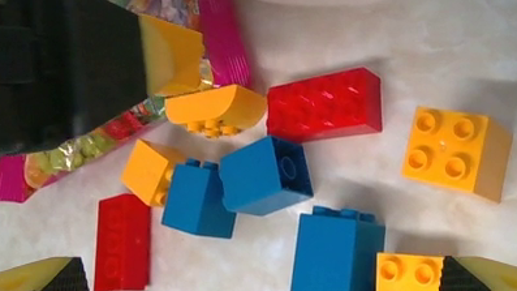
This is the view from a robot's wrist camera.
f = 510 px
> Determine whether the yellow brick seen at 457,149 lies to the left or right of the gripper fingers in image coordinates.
Right
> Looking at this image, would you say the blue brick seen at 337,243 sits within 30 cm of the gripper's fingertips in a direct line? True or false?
True
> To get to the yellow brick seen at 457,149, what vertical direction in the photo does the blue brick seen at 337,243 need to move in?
Up
